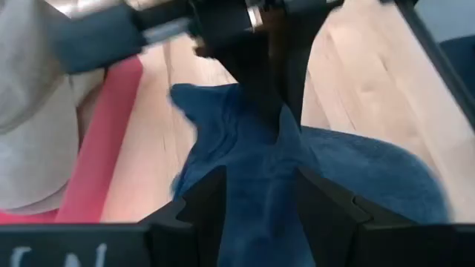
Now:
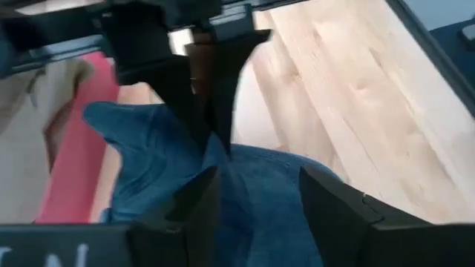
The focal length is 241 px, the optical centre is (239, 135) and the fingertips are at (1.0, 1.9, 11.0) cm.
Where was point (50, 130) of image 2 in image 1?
[81, 110]
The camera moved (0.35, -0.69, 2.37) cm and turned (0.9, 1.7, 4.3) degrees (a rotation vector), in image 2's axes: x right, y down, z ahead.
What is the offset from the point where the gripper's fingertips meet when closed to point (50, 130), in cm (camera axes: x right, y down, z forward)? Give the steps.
Same point in image 1: (81, 110)
Lens distortion: small, but there's too little parallax to triangulate reliably
Depth ≈ 23.5 cm
Right of the camera ≈ -18.7 cm
Down from the camera ≈ -0.5 cm
Offset = (right, down, depth) - fingertips = (-18.7, -0.5, 23.5) - (1.0, 1.9, 11.0) = (-19.7, -2.4, 12.5) cm
Between the fingers? no
